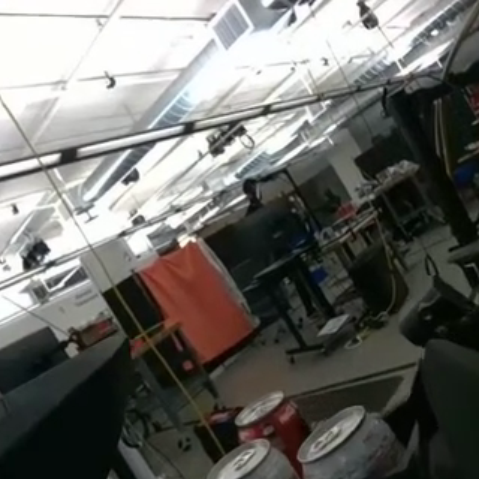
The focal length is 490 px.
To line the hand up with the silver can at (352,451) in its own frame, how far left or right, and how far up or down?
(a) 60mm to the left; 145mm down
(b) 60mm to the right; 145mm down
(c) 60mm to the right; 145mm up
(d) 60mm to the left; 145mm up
b
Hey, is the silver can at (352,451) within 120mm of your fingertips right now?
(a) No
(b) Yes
a
